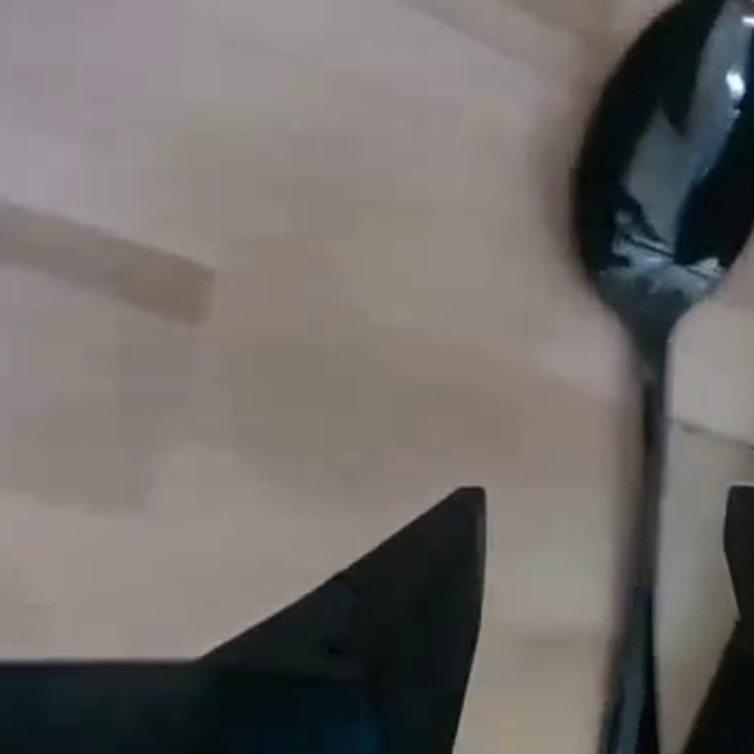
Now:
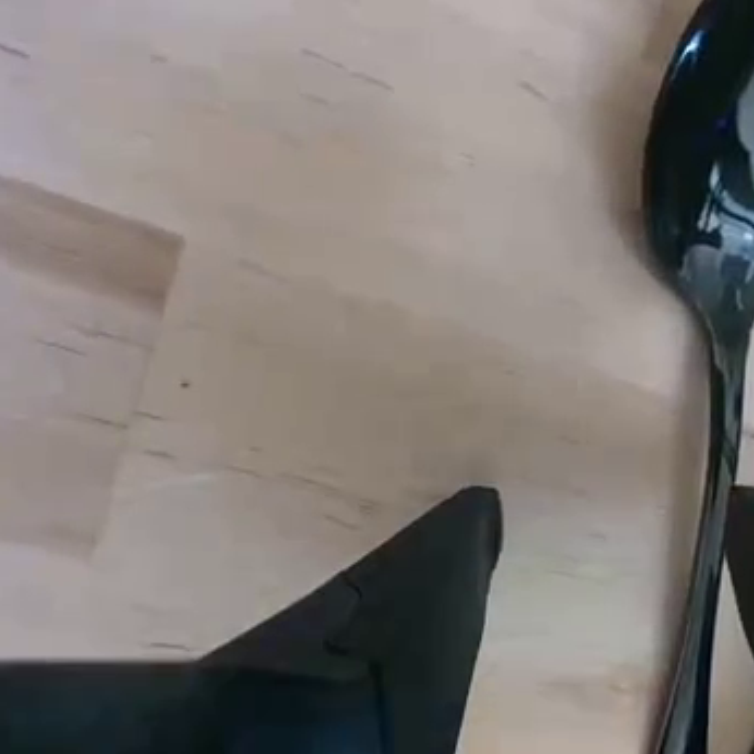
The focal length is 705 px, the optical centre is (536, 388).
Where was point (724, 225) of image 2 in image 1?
[632, 251]
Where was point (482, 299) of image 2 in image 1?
[449, 312]
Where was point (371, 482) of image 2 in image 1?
[362, 462]
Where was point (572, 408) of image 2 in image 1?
[526, 402]
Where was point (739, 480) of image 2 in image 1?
[675, 465]
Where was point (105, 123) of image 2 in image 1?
[157, 181]
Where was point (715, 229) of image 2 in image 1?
[625, 254]
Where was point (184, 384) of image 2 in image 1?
[212, 381]
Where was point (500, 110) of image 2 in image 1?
[459, 164]
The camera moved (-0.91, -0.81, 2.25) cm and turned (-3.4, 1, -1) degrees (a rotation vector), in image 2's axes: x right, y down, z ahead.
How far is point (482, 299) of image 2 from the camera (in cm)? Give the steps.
In image 1: (449, 312)
Lens distortion: small
With the camera's turn undone = (449, 312) rotated by (3.4, -1, 1) degrees = (437, 267)
Shift in x = 437 − 482 = -45 px
Pixels from centre = 437 − 536 = -99 px
Depth = (focal length × move right − pixels from centre × move ahead) / shift = (705 × (-0.91) − (-99) × 2.25) / (-45) = (-641.55 − (-222.75)) / (-45) = -418.8 / (-45) = 9.3 cm
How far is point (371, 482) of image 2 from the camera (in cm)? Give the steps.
In image 1: (362, 462)
Lens distortion: small
With the camera's turn undone = (362, 462) rotated by (3.4, -1, 1) degrees = (349, 417)
Shift in y = 417 − 482 = -65 px
Pixels from centre = 417 − 388 = 29 px
Depth = (focal length × move down − pixels from centre × move ahead) / shift = (705 × (-0.81) − 29 × 2.25) / (-65) = (-571.05 − 65.25) / (-65) = -636.3 / (-65) = 9.8 cm
